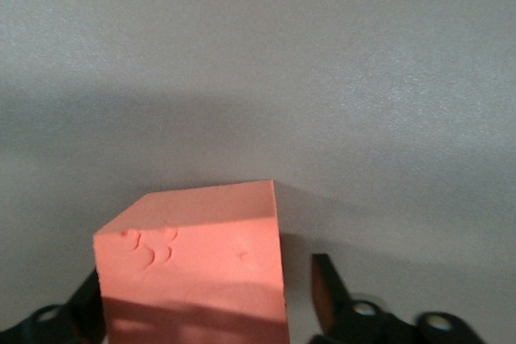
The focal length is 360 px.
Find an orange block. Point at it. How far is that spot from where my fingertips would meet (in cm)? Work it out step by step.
Where the fingertips would meet: pixel (217, 262), depth ≈ 16.4 cm
Orange block: pixel (188, 260), depth ≈ 11.3 cm
Ahead = object depth - fingertip depth = 11.3 - 16.4 = -5.1 cm
Right of the fingertips ≈ -0.6 cm
Down from the fingertips ≈ -1.9 cm
Straight-line distance = sqrt(ahead^2 + right^2 + down^2) = sqrt((-5.1)^2 + (-0.6)^2 + (-1.9)^2) = 5.5 cm
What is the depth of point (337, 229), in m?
0.171
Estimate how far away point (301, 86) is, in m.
0.167
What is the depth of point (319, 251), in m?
0.172
